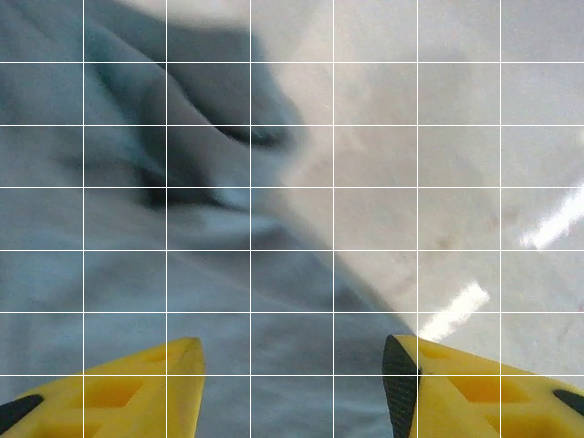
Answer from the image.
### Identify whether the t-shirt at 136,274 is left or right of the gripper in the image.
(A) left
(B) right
(A)

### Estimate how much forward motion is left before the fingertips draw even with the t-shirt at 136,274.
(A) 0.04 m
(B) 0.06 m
(B)

